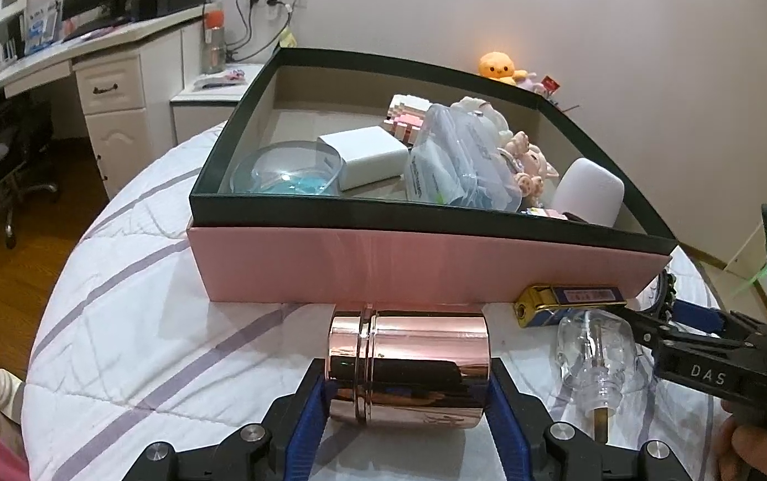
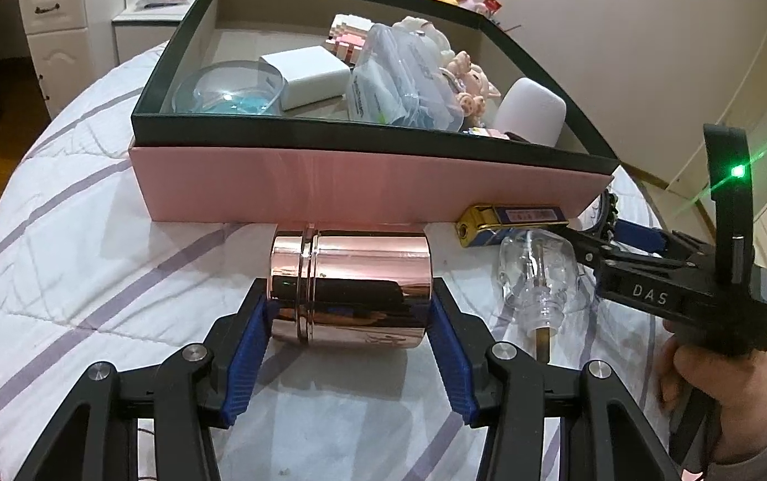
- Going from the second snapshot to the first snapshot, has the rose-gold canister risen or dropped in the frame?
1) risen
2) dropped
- 2
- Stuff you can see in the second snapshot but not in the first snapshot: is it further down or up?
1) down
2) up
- 1
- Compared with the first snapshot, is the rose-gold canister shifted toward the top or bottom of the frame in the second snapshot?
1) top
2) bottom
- 1
